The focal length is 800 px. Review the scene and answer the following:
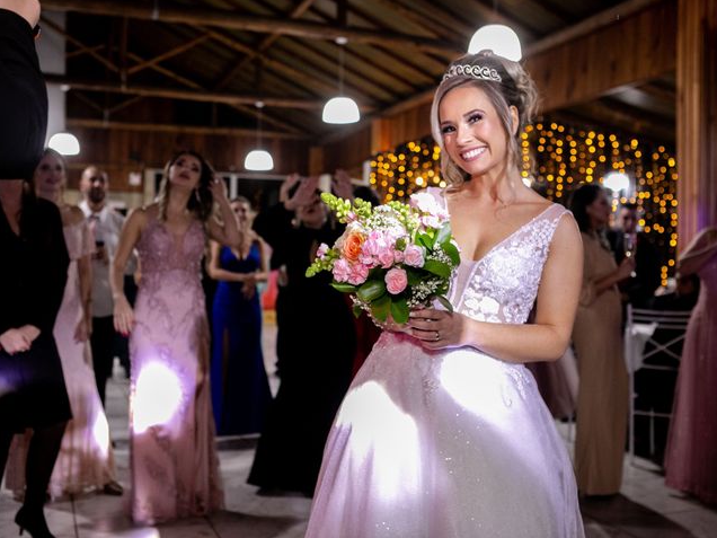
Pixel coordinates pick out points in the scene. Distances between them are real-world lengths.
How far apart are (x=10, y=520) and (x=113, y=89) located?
1135 cm

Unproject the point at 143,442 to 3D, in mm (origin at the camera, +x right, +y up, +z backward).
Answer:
(-1052, -851, -3915)

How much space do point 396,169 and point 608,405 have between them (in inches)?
392

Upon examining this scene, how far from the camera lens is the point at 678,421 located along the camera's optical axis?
4.62 metres

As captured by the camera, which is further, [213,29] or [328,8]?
[213,29]

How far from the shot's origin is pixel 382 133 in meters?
15.3

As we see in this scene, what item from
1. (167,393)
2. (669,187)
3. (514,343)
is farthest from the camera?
(669,187)

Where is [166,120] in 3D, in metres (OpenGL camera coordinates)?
(-4.52, 3.50, -18.77)

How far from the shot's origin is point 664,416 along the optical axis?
18.3ft

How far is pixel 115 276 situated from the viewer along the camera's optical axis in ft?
13.2

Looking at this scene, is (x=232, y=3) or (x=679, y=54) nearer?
(x=679, y=54)

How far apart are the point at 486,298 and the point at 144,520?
2.67 m

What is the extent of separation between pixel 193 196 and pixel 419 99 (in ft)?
31.9

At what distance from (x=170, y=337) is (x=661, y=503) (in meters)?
2.76

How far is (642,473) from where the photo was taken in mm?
5019

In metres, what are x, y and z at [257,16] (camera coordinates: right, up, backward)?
(-1.27, 3.18, -10.07)

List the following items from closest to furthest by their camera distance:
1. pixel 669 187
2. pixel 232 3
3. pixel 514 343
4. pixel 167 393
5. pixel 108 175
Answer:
pixel 514 343 → pixel 167 393 → pixel 669 187 → pixel 232 3 → pixel 108 175

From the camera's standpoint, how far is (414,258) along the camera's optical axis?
5.10 feet

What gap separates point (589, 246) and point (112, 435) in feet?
12.0

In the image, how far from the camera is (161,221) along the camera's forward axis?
4.06 metres

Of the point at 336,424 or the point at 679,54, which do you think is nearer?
the point at 336,424

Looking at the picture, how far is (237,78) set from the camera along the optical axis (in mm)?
17634

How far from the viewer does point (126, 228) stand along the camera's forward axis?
406 centimetres
